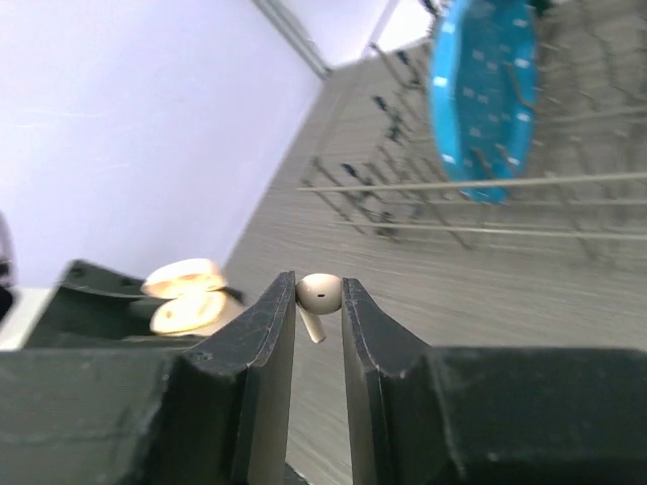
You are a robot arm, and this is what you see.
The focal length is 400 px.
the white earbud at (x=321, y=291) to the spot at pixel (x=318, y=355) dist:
15.4 inches
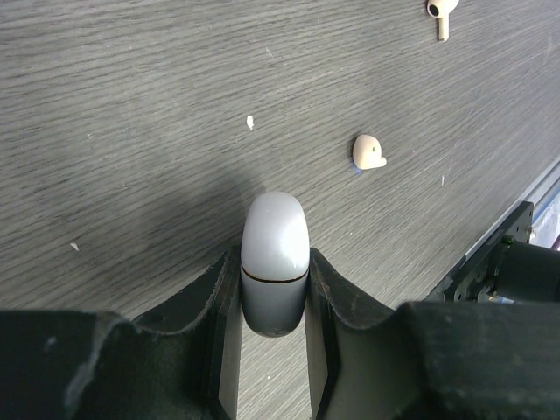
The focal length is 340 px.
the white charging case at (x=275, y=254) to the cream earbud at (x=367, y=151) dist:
3.9 inches
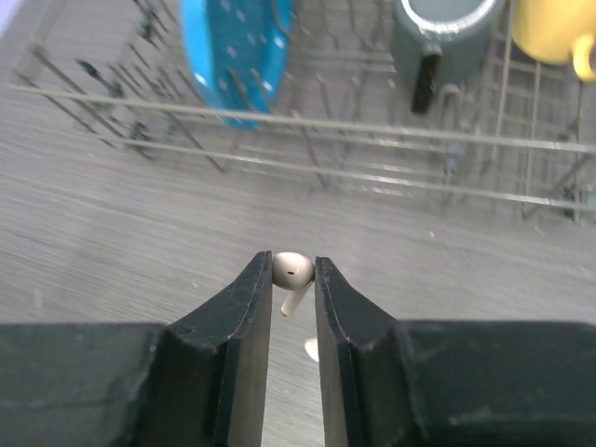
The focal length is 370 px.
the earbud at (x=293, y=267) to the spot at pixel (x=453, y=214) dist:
10.5 inches
